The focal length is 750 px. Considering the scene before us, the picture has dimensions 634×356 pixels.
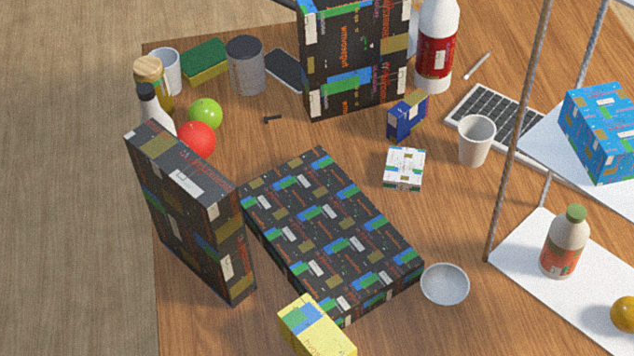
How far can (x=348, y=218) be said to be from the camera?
1284 mm

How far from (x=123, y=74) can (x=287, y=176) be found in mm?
1348

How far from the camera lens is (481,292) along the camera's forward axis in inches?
49.12

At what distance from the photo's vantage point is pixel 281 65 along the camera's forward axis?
63.15 inches

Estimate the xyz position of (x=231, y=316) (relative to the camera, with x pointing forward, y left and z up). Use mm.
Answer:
(1239, 140, -228)

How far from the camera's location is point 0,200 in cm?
218.9

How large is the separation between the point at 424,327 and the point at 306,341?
20.8 cm

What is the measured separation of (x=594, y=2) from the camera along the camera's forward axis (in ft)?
5.617

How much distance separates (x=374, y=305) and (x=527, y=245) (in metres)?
0.295

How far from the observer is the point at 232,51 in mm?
1485

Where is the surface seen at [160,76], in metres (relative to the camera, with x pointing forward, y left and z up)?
(1.444, 0.299, 0.194)

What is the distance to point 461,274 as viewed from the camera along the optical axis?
124.8 centimetres

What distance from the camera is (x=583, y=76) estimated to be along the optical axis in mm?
1095

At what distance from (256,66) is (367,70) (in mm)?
227

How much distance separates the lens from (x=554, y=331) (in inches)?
47.14

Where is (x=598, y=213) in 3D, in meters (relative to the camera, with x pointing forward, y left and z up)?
(1.338, -0.506, -0.065)

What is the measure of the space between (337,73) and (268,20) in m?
1.300
